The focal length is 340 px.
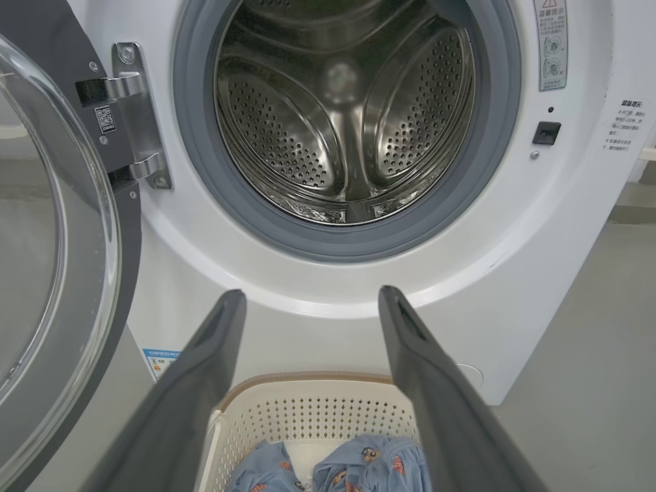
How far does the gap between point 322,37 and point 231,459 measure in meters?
0.632

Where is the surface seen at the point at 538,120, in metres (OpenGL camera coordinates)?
(0.196, 0.116, -0.306)

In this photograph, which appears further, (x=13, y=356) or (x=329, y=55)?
(x=329, y=55)

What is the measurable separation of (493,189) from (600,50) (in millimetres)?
143

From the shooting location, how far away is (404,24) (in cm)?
50.2

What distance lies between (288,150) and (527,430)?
631 mm

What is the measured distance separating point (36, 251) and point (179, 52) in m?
0.193

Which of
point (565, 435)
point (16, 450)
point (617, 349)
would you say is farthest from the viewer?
point (617, 349)

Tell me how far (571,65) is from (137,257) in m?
0.429

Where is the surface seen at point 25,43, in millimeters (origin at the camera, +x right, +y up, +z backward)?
(-178, 119, -181)

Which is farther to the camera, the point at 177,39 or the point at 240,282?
the point at 240,282

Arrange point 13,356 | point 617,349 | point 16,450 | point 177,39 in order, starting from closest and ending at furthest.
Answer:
point 16,450 → point 13,356 → point 177,39 → point 617,349

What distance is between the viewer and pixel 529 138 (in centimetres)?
31.5

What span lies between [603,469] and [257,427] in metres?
0.502

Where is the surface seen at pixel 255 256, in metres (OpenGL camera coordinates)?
(-0.085, -0.013, -0.399)

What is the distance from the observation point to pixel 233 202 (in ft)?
1.175

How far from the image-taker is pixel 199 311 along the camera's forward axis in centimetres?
42.4

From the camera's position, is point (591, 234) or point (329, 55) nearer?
point (591, 234)

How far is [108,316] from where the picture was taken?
0.206 m

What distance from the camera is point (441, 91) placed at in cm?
59.7

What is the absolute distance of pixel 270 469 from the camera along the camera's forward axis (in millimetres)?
398

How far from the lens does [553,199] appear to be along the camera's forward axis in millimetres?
337

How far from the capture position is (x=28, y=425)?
6.85 inches
